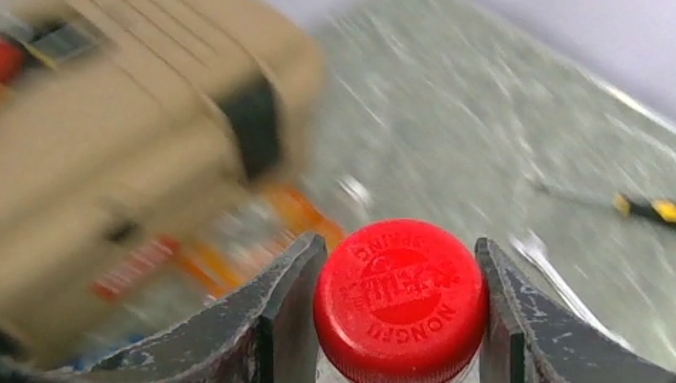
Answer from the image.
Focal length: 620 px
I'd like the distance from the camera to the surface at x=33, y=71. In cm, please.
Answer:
51.1
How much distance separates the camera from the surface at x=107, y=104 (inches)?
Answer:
19.3
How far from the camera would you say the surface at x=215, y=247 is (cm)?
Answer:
59.3
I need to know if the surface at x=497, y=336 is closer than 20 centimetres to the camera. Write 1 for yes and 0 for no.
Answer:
1
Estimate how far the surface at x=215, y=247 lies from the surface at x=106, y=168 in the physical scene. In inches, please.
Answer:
5.7
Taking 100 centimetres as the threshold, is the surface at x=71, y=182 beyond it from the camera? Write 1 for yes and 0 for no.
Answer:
0
